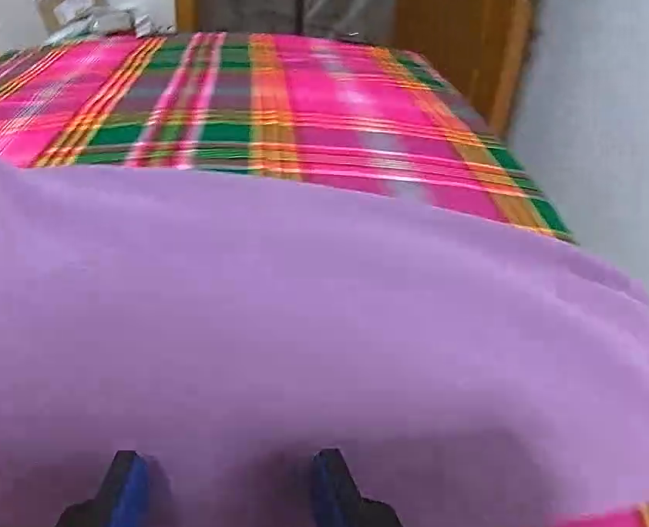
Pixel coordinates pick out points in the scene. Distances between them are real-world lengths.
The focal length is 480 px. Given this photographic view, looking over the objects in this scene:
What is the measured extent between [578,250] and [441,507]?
15.5cm

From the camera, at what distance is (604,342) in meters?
0.174

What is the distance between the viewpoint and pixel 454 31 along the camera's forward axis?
1179 mm

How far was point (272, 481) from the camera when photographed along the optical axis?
11.8cm

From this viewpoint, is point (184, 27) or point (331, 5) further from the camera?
point (331, 5)

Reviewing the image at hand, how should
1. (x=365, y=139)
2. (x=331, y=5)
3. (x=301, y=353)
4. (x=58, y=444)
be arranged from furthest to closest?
(x=331, y=5) → (x=365, y=139) → (x=301, y=353) → (x=58, y=444)

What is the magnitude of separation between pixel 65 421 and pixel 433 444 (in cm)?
11.1

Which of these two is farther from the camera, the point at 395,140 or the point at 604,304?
the point at 395,140

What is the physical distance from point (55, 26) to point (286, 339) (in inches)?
61.83

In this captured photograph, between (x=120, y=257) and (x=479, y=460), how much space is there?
147 mm

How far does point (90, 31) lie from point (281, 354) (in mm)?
1460

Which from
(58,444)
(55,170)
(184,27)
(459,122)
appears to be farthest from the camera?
(184,27)

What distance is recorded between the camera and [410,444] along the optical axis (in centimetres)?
13.0

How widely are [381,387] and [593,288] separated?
0.131 meters

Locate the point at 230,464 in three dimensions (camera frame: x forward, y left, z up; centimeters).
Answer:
(11.9, 2.5, -5.4)

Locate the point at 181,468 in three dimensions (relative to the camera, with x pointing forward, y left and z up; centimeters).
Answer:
(11.6, 3.8, -5.5)

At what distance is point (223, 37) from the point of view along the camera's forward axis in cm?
58.4

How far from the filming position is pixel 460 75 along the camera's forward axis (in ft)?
3.808

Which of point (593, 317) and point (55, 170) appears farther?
point (55, 170)

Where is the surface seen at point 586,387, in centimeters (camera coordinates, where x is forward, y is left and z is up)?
(15.6, -10.1, -4.1)

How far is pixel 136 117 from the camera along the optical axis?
32.8 centimetres

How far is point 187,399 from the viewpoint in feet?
0.427

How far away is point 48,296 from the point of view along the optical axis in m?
0.152
